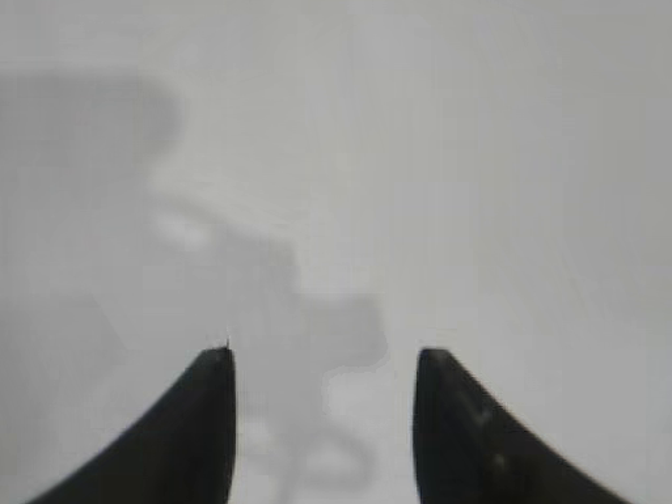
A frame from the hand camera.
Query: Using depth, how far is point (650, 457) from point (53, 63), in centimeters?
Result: 23.1
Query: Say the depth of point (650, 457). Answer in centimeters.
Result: 21.4
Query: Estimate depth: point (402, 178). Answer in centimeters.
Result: 21.4
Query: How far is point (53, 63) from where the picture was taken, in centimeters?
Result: 20.8
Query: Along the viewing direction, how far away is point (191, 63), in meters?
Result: 0.212
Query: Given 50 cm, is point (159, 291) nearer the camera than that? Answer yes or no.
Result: yes
